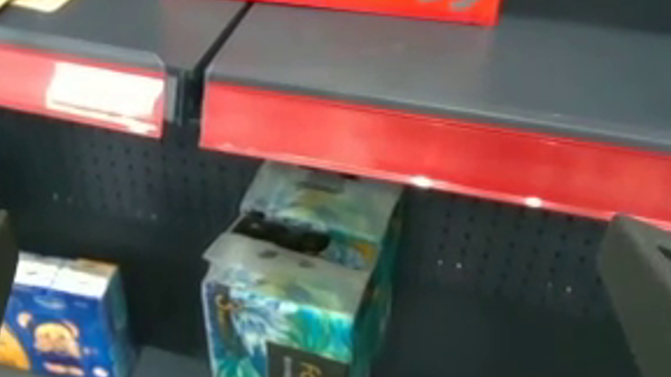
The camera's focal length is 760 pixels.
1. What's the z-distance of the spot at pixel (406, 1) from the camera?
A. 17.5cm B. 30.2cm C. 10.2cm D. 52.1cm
D
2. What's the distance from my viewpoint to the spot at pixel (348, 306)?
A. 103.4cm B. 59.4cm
B
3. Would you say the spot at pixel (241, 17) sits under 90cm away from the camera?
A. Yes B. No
A
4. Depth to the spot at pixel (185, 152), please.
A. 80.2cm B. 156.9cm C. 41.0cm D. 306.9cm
A
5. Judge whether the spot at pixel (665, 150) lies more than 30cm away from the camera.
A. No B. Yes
B
